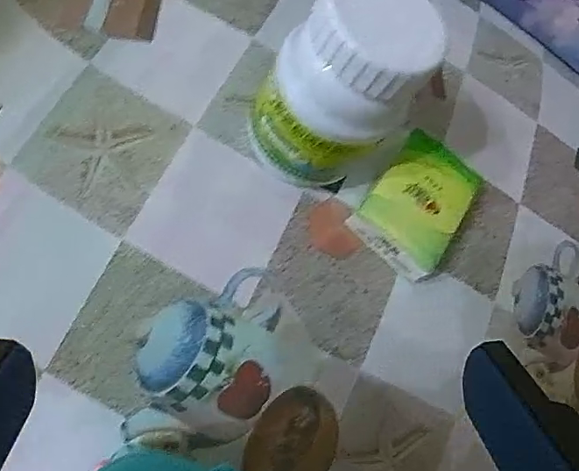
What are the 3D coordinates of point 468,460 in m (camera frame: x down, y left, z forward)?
(0.116, -0.093, 0.250)

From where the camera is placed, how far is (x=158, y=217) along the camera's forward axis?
23.6cm

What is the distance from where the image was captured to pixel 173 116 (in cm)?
25.2

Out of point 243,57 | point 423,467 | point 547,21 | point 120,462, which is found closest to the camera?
point 120,462

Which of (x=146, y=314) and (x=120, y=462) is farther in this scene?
(x=146, y=314)

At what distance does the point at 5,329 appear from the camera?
0.198 metres

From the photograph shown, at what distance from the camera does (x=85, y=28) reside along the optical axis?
0.243 metres

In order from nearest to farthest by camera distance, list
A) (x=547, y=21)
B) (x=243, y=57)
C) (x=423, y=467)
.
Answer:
(x=423, y=467) < (x=243, y=57) < (x=547, y=21)

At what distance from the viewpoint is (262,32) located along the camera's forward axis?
28.4 centimetres

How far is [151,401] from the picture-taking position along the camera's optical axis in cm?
21.3

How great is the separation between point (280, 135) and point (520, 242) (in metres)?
0.165

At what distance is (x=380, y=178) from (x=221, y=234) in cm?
8.1

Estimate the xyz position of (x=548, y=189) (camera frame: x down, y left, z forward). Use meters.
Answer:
(-0.027, -0.168, 0.319)

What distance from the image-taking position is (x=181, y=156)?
24.8cm

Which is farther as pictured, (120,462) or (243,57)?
(243,57)

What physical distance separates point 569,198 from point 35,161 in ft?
1.041

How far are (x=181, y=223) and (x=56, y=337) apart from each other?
7.6 centimetres

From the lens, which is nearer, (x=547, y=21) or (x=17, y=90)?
(x=17, y=90)

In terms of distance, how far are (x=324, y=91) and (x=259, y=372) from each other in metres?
0.122

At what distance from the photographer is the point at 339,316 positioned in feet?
0.824

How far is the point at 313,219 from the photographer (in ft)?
0.855

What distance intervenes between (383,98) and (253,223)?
91mm

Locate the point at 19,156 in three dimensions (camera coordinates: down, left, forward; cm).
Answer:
(-3.4, 12.0, 21.7)
